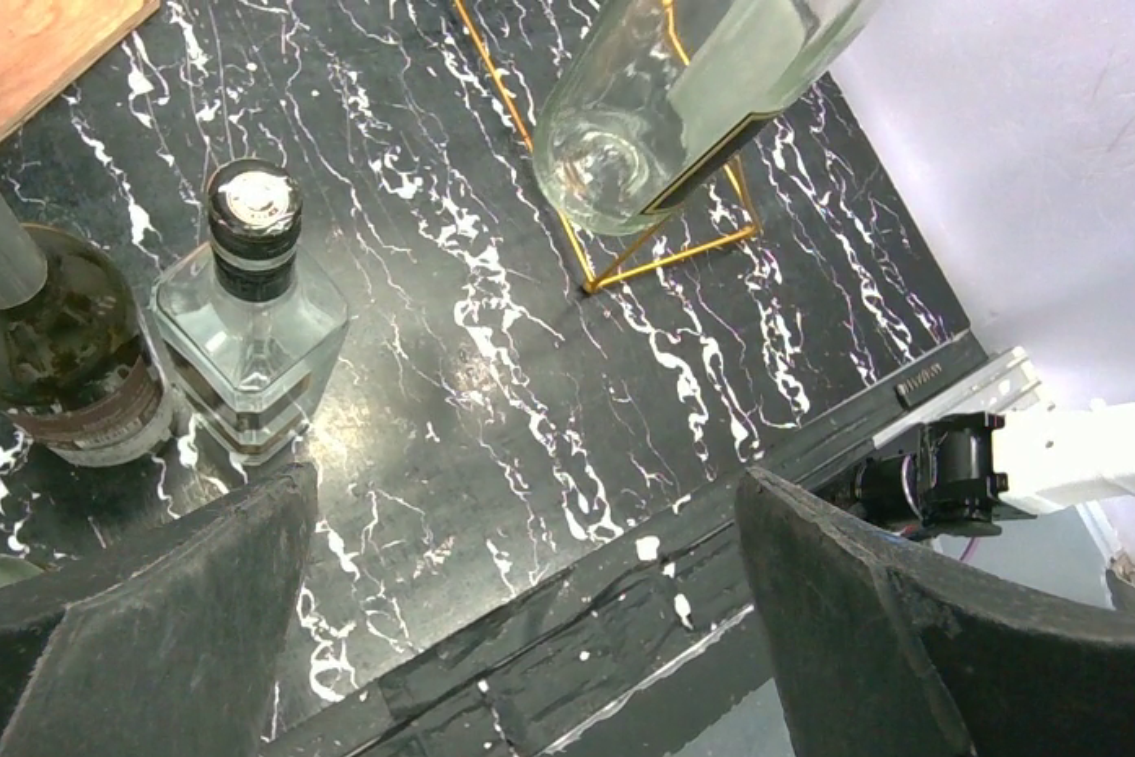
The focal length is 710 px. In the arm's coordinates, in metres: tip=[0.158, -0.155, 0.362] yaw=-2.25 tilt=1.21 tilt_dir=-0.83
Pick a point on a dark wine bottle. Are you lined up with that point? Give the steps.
Dark wine bottle: at (26, 313)
Going straight down, the gripper lands at: (332, 571)
Error right in the picture ≈ -0.136 m
Error up in the picture ≈ 0.074 m
Picture right, in the arm's axes = (cos(yaw), sin(yaw)) = (cos(-2.25), sin(-2.25)) = (-0.628, -0.778)
Picture up, in the arm's axes = (-sin(yaw), cos(yaw)) = (0.778, -0.628)
Move = error right * picture right + error up * picture up = -0.136 * (-0.628, -0.778) + 0.074 * (0.778, -0.628) = (0.143, 0.059) m
New position = tip + move = (0.158, -0.155) + (0.143, 0.059) = (0.301, -0.096) m
Distance to move = sqrt(0.143^2 + 0.059^2) = 0.155 m
Lined up (within 0.02 m)? 0.155 >= 0.02, so no
